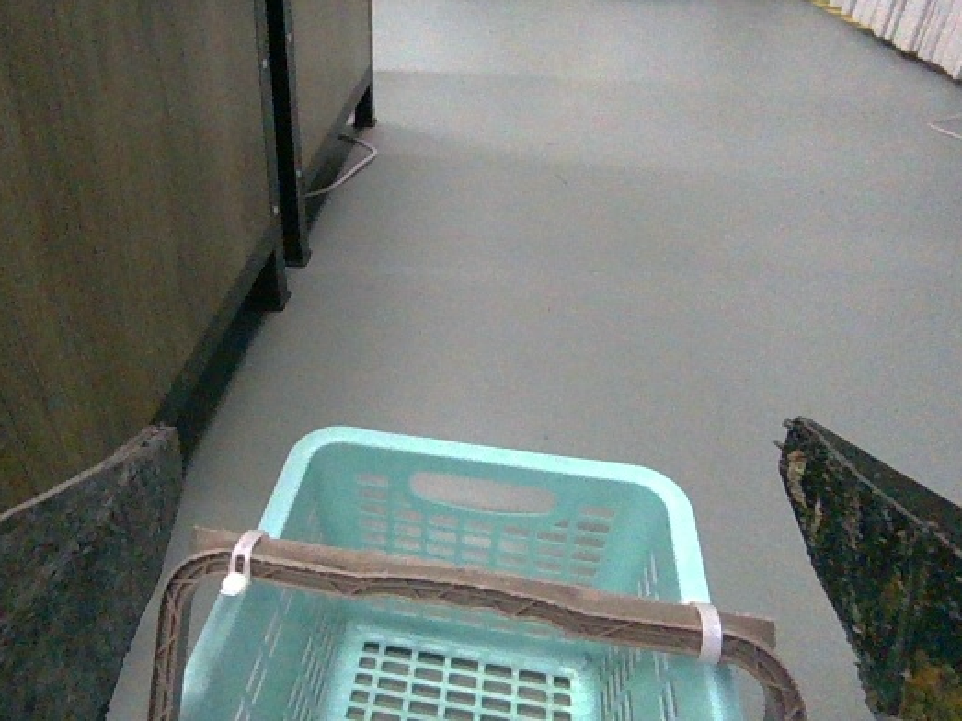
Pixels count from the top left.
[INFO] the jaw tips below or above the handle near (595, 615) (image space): Above.
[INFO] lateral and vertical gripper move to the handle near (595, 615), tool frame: Right by 7.2 centimeters, then down by 20.0 centimeters.
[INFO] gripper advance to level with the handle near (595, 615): 11.7 centimeters.
